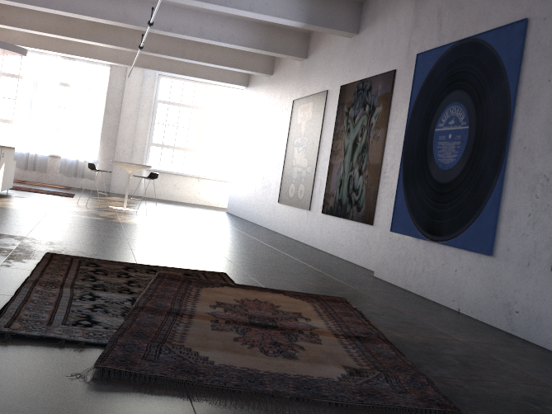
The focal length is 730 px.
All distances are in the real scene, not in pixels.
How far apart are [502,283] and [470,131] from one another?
1.63 m

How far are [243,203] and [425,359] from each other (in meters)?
13.9

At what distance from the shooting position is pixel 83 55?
18.8 m

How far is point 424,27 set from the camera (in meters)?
8.49

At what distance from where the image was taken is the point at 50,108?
21.2 metres

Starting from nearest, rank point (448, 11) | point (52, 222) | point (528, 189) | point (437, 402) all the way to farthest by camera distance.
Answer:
point (437, 402)
point (528, 189)
point (448, 11)
point (52, 222)

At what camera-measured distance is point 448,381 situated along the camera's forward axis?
3990mm

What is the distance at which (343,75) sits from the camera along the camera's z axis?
1190cm

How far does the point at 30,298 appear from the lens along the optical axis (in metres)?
4.41

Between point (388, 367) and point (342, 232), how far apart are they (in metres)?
6.94

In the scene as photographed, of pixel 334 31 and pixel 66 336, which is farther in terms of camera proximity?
pixel 334 31

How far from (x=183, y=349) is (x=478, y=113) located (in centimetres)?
439

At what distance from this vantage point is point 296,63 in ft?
49.2

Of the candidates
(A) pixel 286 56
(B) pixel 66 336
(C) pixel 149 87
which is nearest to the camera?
(B) pixel 66 336

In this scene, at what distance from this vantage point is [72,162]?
21290 millimetres

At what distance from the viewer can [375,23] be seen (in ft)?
35.3

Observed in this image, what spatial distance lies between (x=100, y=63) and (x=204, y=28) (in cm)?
871

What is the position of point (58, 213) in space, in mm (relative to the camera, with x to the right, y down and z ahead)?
(-3387, 95, 11381)

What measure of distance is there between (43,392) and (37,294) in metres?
1.82

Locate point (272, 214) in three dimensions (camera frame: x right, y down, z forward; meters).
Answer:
(-0.07, 0.14, 15.22)

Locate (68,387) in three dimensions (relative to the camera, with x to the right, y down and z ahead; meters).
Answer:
(-0.83, 0.72, 2.93)

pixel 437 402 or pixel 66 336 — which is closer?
pixel 437 402

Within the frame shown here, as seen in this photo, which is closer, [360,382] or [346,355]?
[360,382]
